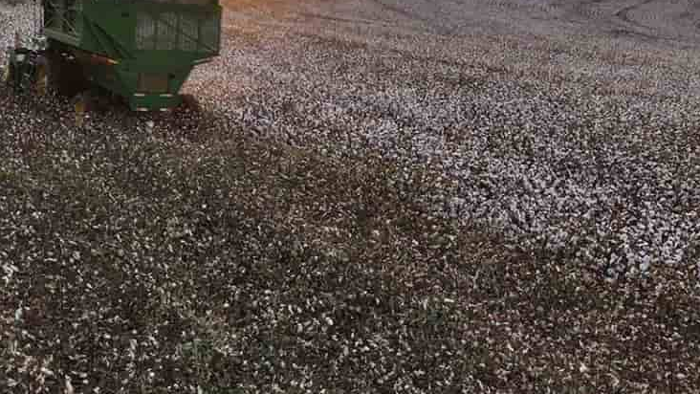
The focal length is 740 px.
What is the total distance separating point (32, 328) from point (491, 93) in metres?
20.4

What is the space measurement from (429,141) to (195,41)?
666 cm

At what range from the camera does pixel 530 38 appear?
147 feet

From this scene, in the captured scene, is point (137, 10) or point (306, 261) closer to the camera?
point (306, 261)

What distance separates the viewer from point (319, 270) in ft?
39.1

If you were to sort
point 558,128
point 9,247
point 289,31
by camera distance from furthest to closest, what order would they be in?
1. point 289,31
2. point 558,128
3. point 9,247

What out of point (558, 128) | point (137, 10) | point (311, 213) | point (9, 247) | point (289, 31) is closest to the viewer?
point (9, 247)

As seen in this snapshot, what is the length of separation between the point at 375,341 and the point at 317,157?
837 cm

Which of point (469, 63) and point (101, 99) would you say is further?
point (469, 63)

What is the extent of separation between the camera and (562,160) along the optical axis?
18.6 metres

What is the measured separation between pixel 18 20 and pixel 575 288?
33327mm

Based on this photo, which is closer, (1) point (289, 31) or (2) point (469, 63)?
(2) point (469, 63)

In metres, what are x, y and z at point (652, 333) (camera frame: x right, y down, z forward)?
(4.45, 2.00, 10.83)

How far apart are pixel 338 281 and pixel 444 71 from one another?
2142 centimetres

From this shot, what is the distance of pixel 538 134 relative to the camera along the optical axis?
21.1m

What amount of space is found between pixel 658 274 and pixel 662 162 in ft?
23.7

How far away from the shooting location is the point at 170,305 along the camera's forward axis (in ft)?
34.4

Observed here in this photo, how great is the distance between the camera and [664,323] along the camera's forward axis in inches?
436

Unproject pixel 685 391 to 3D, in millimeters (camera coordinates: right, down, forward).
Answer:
(4323, 2505, 9513)

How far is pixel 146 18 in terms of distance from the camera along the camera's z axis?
18.5m

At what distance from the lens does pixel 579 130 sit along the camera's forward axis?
21.8 m

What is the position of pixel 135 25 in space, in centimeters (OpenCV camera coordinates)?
(-526, -423, 1831)

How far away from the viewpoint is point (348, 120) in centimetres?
2160
